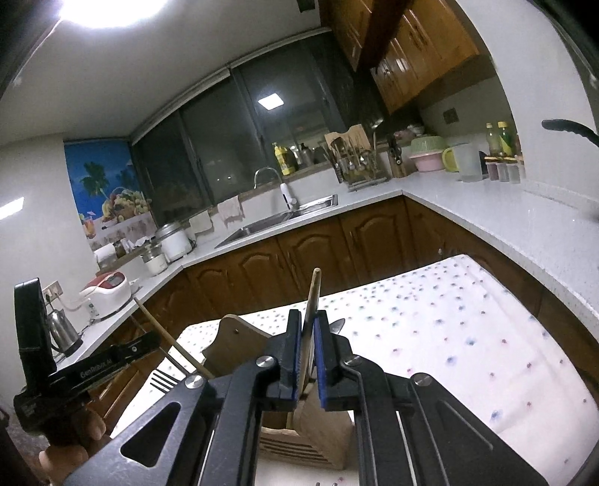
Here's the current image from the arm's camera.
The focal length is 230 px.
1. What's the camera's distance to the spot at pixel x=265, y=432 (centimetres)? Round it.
Its depth is about 14 centimetres.
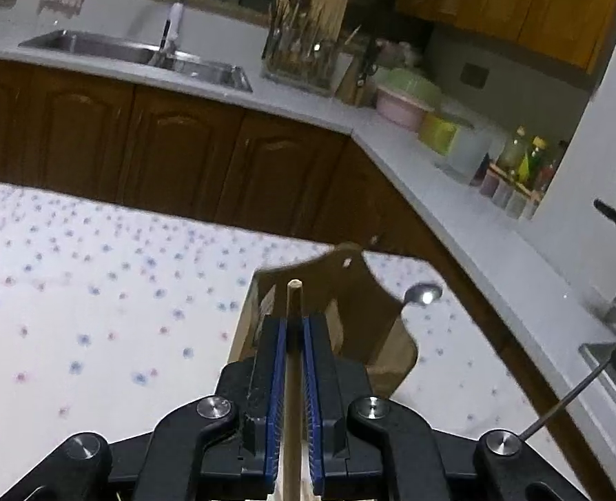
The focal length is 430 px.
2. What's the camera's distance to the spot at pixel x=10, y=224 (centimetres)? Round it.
Its depth is about 47 centimetres.
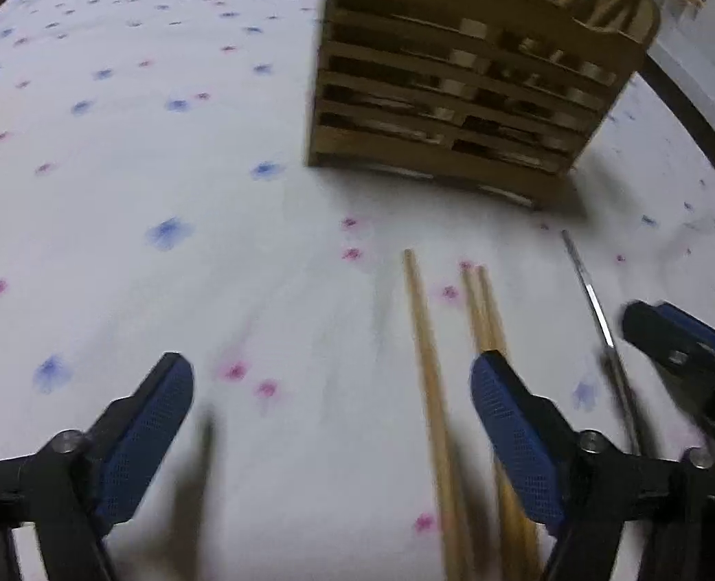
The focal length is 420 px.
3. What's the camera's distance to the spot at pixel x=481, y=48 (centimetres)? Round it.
Its depth is about 15 centimetres.
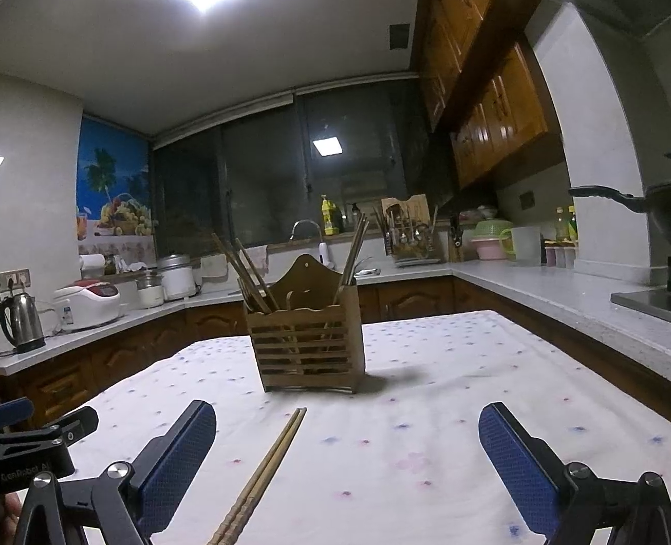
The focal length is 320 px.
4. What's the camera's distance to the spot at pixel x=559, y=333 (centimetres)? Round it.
Its depth is about 45 centimetres.
